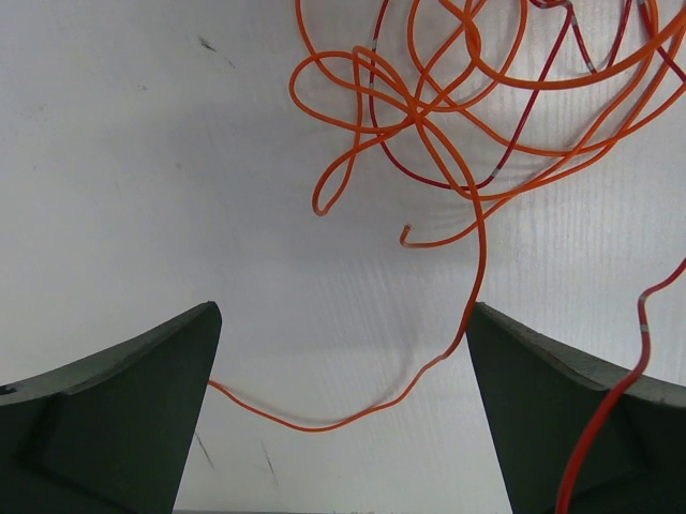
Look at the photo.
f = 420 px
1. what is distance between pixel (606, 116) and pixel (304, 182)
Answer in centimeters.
They're about 11.2 centimeters apart.
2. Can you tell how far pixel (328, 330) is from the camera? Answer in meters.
I'd estimate 0.204 meters.
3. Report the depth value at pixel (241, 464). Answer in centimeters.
About 26.0 centimeters.
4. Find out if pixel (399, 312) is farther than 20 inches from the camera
no
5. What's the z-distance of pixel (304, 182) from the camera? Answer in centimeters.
Looks like 17.3 centimeters.
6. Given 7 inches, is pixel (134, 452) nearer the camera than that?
yes
